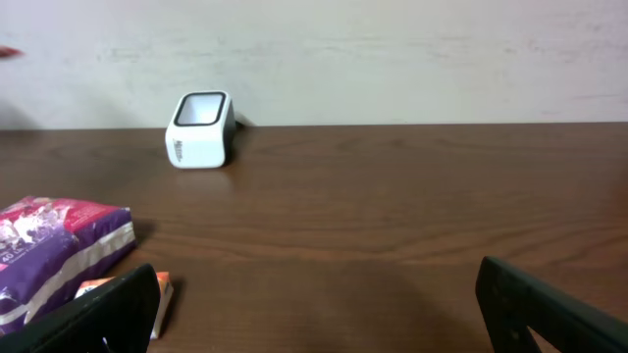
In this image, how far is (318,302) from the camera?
10.87 inches

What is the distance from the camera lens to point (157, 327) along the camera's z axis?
253 millimetres

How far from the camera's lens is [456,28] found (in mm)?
499

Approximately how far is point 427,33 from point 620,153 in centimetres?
33.4

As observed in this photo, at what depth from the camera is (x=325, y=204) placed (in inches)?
15.58

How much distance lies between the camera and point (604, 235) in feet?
1.064

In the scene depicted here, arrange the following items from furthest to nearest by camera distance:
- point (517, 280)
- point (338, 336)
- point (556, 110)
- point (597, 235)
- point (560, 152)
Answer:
point (556, 110), point (560, 152), point (597, 235), point (338, 336), point (517, 280)

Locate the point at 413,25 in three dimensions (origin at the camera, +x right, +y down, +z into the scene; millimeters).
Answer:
(162, -238, 502)

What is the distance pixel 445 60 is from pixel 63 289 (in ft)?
1.907

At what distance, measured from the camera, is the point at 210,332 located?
0.257 m

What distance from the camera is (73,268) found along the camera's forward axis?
10.91 inches

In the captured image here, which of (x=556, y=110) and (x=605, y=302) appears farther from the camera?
(x=556, y=110)

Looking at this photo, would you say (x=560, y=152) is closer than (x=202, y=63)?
Yes

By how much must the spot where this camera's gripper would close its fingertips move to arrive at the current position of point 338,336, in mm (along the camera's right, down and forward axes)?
(21, 92, 154)

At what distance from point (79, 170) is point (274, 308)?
42.6 cm

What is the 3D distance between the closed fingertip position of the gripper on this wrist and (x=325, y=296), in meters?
0.201

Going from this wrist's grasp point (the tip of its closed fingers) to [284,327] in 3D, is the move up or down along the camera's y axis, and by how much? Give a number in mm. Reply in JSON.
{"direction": "down", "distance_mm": 90}

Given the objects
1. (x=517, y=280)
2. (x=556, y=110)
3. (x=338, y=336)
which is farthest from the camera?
(x=556, y=110)

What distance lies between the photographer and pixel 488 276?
89 mm

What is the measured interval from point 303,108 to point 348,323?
1.361 ft

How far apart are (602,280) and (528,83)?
371 millimetres

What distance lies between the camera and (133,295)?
8.1cm

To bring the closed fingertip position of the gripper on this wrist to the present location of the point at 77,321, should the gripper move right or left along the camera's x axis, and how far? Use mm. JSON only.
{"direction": "left", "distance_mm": 48}

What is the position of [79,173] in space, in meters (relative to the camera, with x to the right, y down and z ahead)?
(-0.362, -0.003, 0.494)

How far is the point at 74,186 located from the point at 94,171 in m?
0.044

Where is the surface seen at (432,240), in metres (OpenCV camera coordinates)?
(0.127, 0.069, 0.332)

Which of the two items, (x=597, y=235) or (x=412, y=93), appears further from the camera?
(x=412, y=93)
